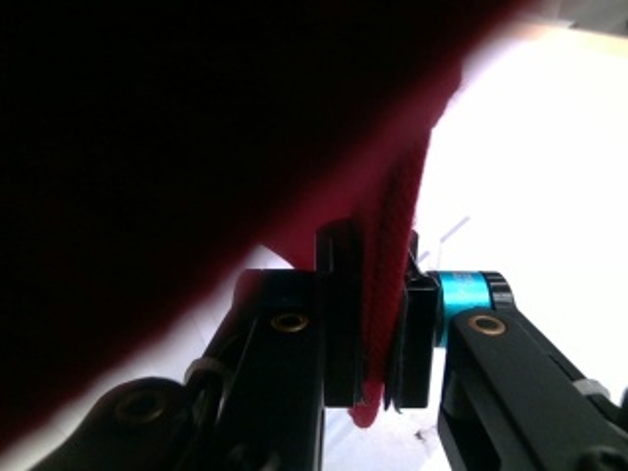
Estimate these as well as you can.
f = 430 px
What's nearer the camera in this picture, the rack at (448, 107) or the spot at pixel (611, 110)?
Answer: There isn't a rack in this view.
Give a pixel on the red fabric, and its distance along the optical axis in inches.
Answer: (387, 295), 3 inches
